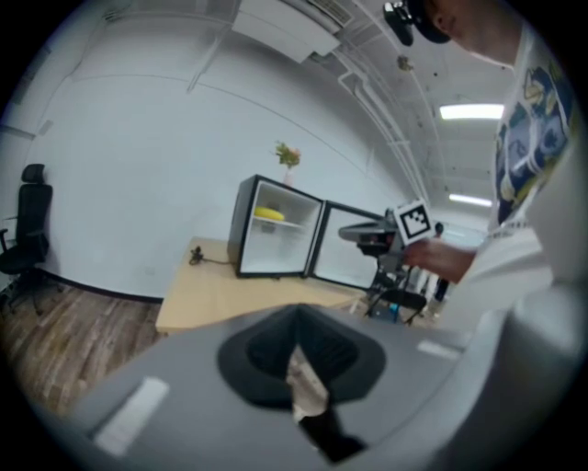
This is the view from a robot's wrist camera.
**Question:** Depth comparison between pixel (381,152) and pixel (367,132): which is farther?
**Answer:** pixel (381,152)

**Question:** Pixel (200,275) is how far from the camera, in m? Roughly is fine. Leave out the unit.
**Answer:** 0.5

**Question:** What distance is pixel (228,158) from the camera at, in m? Roughly is fine. Leave out the unit.
**Answer:** 1.1

**Question:** Camera-to-pixel (411,177) range, in m? Roughly is fine. Leave out the unit.
**Answer:** 2.5

**Question:** What is the Euclidean distance between pixel (228,158) and pixel (200,275), in m? Roughly is fine. Leave out the unit.
**Answer:** 1.0

